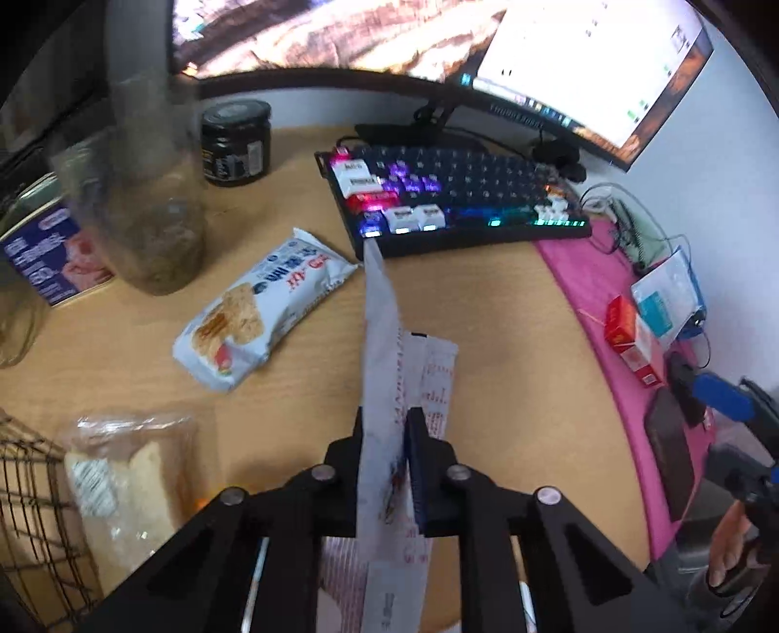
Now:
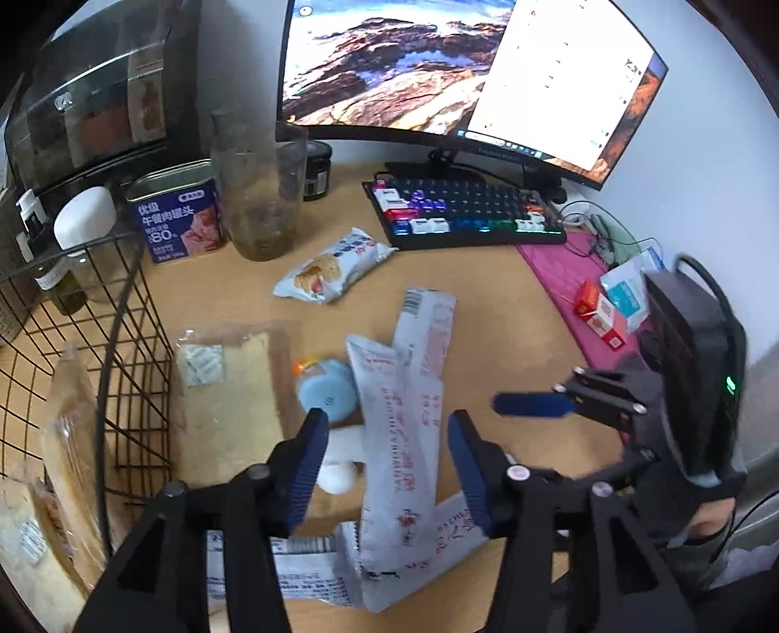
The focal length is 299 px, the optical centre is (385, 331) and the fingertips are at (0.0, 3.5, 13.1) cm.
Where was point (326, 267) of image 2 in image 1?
[238, 318]
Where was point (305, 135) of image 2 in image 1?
[192, 99]
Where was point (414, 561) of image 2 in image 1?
out of view
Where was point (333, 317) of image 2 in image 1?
[260, 395]
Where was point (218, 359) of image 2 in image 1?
[106, 482]
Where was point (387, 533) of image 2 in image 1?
out of view
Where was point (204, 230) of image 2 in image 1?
[87, 259]
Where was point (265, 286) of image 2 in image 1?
[164, 341]
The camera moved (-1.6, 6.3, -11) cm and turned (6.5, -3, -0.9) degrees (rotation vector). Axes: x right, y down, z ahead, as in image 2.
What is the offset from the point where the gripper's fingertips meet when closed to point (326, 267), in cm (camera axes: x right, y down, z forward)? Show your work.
In image 1: (238, 318)
Lens distortion: small
With the camera's turn undone = (238, 318) rotated by (-6.5, 3, 0.9) degrees = (257, 350)
Parallax in y = 350 - 267 = 83 px
Pixels from centre = 350 - 331 = 19 px
Depth = (focal length × move down - pixels from centre × move ahead) / parallax = (299 × 6.3 - 19 × (-11)) / 83 = (1883.7 - (-209)) / 83 = 2092.7 / 83 = 25.2 cm
Right of the camera ≈ -5.1 cm
Down from the camera ≈ -5.5 cm
Offset = (right, down, depth) - fingertips = (-5.1, -5.5, 25.2) - (0.0, 3.5, 13.1) = (-5.1, -9.0, 12.1) cm
Between the fingers? no
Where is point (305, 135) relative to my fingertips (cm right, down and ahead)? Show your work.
In image 1: (192, 99)
Lens distortion: too large to triangulate
Depth ≈ 20.6 cm
Right of the camera ≈ -6.8 cm
Down from the camera ≈ -16.5 cm
Offset = (right, down, depth) - fingertips = (-6.8, -16.5, 20.6) - (0.0, 3.5, 13.1) = (-6.8, -20.0, 7.5) cm
Between the fingers? no
